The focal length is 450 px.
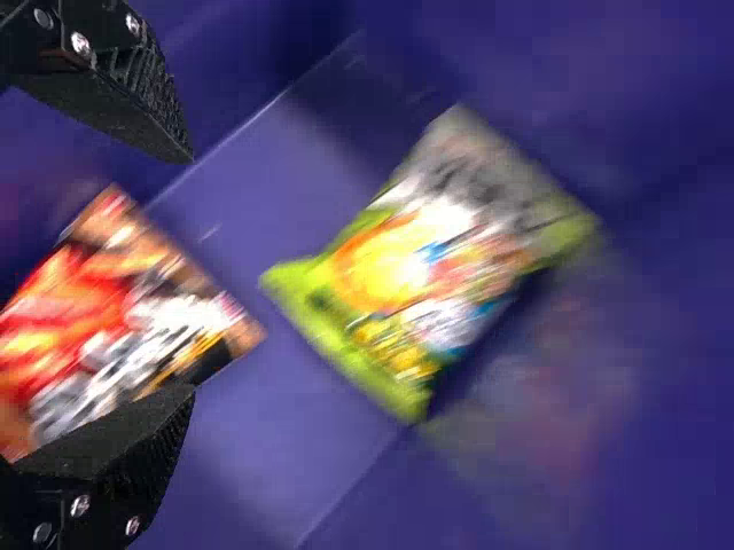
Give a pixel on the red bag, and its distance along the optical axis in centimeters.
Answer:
(104, 332), 33.0 centimeters

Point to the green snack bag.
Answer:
(424, 276)

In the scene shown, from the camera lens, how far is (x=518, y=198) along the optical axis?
1.212ft

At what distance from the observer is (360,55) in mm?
429

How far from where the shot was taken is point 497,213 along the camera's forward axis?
0.364 meters

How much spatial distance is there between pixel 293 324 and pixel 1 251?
8.63 inches

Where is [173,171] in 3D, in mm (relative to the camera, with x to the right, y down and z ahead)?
(-176, -90, 400)

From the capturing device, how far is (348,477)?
36.8 cm

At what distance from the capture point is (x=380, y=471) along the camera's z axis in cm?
34.0

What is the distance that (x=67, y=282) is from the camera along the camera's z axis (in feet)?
1.086

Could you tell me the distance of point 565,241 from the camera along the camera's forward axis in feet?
1.176

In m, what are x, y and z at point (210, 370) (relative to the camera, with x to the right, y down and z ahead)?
(-0.125, 0.077, 0.350)

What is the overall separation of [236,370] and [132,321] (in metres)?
0.091

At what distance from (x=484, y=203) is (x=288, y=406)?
233 millimetres

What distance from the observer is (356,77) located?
1.412ft

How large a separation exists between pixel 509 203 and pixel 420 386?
164 millimetres
